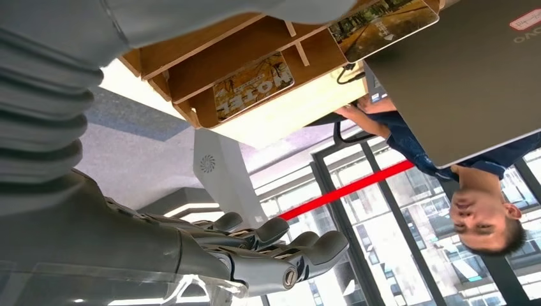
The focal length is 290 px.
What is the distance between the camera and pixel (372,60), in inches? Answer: 18.4
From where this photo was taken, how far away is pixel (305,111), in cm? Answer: 64.5
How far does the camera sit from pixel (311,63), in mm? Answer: 214
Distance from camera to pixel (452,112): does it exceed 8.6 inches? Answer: Yes.
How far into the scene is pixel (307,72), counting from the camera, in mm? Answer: 214
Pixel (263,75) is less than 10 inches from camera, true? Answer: Yes.
